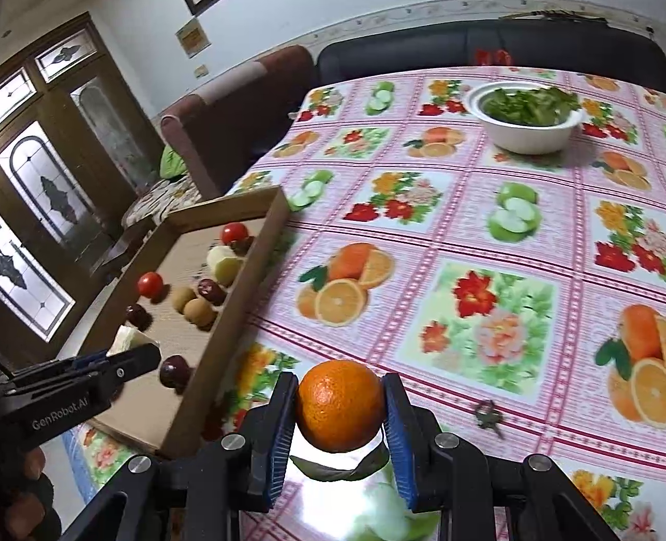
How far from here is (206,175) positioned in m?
1.340

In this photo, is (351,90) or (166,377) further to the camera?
(351,90)

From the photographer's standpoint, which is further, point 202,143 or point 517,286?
point 202,143

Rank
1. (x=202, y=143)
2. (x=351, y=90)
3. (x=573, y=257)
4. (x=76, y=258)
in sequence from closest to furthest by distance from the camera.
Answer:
(x=573, y=257)
(x=351, y=90)
(x=202, y=143)
(x=76, y=258)

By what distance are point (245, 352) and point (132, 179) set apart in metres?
3.336

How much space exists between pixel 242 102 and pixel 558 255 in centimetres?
153.9

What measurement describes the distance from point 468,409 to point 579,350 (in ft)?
0.276

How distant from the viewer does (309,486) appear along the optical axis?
155mm

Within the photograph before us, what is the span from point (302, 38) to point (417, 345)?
2067 mm

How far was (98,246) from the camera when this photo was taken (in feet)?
8.176

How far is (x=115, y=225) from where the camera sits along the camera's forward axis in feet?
8.599

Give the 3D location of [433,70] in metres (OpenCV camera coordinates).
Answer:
(0.170, -0.351, 0.453)

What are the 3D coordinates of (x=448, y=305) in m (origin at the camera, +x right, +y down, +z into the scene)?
(0.082, 0.024, 0.215)

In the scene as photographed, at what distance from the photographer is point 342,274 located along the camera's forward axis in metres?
0.274

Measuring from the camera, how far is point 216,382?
227mm

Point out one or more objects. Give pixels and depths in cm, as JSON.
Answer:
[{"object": "tray", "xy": [231, 311], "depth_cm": 24.9}, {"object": "orange", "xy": [340, 405], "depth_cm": 9.5}, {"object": "small key", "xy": [488, 417], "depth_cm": 15.0}]

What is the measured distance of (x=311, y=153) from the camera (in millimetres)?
473

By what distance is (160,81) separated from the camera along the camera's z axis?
2.340 metres
